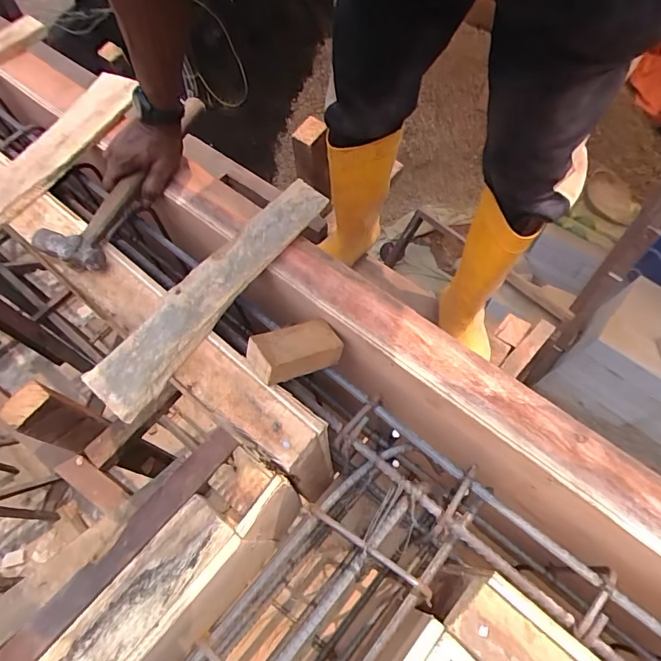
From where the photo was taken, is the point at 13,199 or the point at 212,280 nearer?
the point at 212,280

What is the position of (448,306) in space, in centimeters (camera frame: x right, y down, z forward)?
(23.6, -4.9, 88.5)

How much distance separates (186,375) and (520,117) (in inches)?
20.03

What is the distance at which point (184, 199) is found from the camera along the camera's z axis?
0.598 metres

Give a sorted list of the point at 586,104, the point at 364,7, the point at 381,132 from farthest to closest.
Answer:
1. the point at 381,132
2. the point at 364,7
3. the point at 586,104

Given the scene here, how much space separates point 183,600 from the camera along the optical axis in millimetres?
395

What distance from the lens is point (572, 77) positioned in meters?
0.476

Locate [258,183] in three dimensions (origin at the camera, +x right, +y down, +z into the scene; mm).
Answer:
(-180, -367, 1099)

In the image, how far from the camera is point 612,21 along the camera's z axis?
0.432 metres

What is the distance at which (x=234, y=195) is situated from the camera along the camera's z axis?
0.607 m

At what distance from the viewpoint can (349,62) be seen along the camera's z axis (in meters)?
0.613

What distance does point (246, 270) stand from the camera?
531 millimetres

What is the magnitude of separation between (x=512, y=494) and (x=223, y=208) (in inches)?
20.21

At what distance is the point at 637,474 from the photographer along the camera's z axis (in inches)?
16.98

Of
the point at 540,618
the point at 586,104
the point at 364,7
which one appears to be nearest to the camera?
the point at 540,618

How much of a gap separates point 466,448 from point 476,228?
0.374 metres

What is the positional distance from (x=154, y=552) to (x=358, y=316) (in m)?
0.315

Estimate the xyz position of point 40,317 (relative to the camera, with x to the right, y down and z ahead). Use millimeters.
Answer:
(-1438, -66, 2190)

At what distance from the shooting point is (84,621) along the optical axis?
0.386 meters

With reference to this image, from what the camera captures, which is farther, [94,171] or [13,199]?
[94,171]

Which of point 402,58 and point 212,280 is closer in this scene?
point 212,280

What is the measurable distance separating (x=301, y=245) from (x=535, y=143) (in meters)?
0.318

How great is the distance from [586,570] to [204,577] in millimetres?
367
